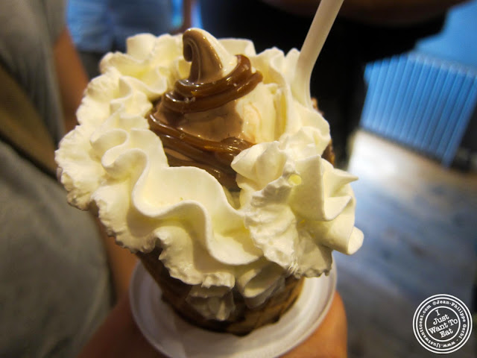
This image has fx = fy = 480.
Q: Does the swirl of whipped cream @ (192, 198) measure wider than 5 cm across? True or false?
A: True.
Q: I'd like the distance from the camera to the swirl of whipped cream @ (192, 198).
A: 14.9 cm.
